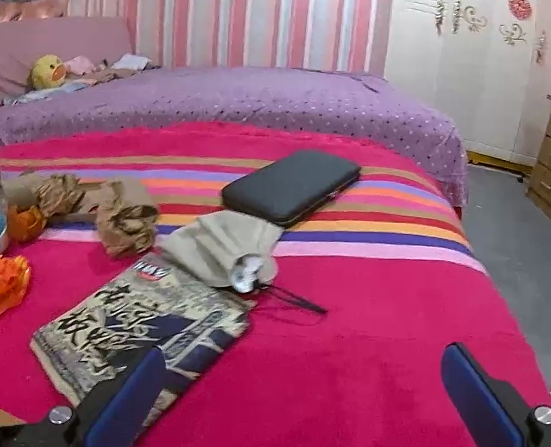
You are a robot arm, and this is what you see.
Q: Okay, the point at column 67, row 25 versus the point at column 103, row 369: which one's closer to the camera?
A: The point at column 103, row 369.
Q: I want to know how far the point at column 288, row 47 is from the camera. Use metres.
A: Around 2.645 meters.
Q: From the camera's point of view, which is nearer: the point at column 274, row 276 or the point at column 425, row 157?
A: The point at column 274, row 276.
